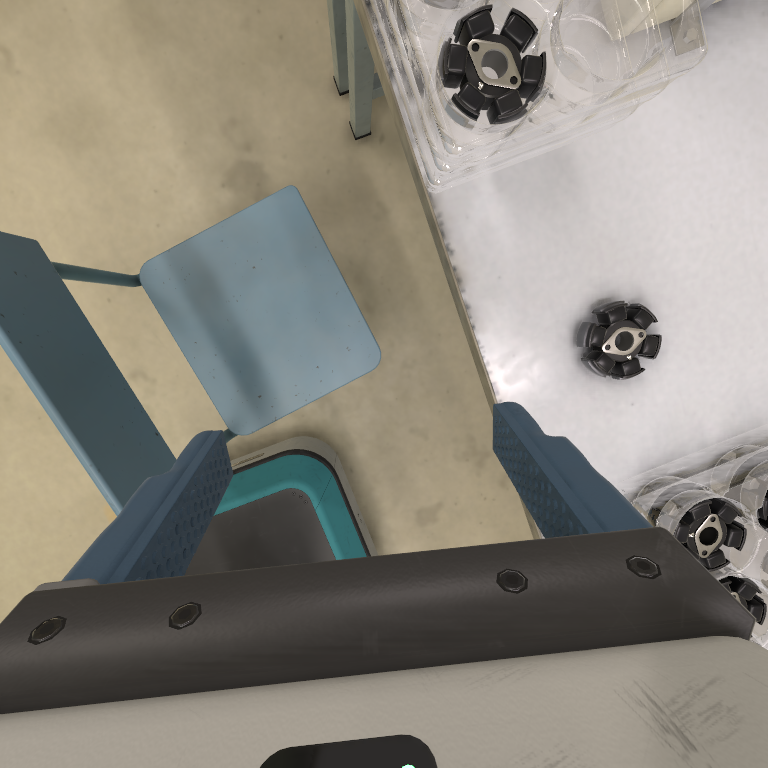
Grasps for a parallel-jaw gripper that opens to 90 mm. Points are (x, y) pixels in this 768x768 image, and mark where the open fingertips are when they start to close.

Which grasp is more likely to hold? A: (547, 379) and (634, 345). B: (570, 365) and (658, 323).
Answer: B

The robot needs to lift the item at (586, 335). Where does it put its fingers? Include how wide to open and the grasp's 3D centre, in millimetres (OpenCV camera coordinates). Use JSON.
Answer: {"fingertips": [[604, 389], [620, 290]], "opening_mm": 90, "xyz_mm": [208, -40, 389]}

